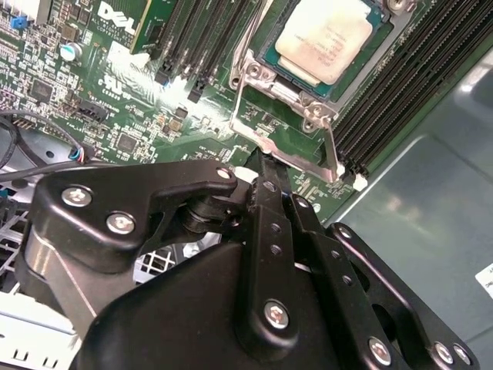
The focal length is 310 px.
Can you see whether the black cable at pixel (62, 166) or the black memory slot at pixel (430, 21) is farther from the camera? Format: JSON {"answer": "black cable"}
